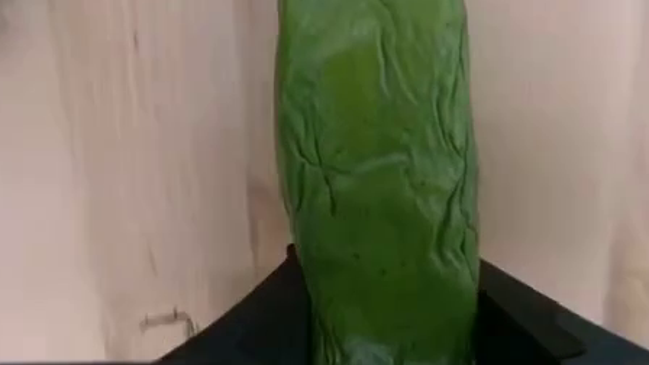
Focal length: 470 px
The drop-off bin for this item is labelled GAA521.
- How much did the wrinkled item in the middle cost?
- The photo doesn't show a price, so I can't tell what it cost.
- What's nearer the camera in this picture, pixel (567, 301) or the spot @ (377, 136)?
- The spot @ (377, 136)
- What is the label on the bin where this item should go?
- The bin is labelled GAA521.
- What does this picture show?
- A long, wrinkled green object is seen up close over a pale wood-look surface, with dark gripper parts on both sides at the bottom.
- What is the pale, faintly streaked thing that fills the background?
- A light wood-look surface
